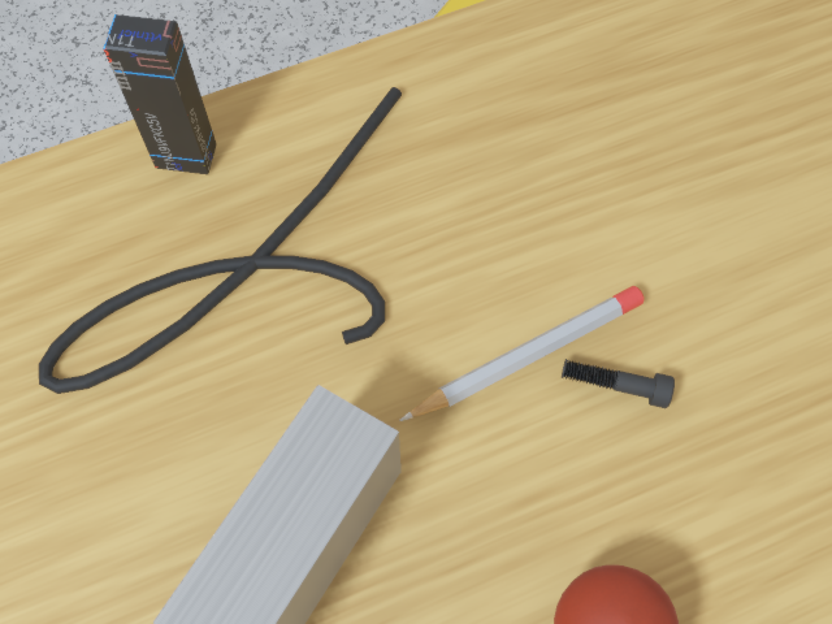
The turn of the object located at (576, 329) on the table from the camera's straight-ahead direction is 61 degrees.
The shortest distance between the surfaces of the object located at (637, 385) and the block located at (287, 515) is 69 mm.
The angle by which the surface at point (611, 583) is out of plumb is 51 degrees.
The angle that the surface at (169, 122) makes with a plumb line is 0 degrees.
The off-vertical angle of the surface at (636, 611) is 79 degrees.
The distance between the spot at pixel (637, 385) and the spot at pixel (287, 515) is 140 mm.
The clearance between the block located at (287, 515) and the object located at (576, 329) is 15 mm.
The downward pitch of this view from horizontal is 65 degrees.
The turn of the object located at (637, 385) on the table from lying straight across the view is 14 degrees.
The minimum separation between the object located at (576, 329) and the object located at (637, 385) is 6 mm.
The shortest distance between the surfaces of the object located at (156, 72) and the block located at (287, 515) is 124 mm.
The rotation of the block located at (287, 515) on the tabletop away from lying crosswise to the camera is 59 degrees.
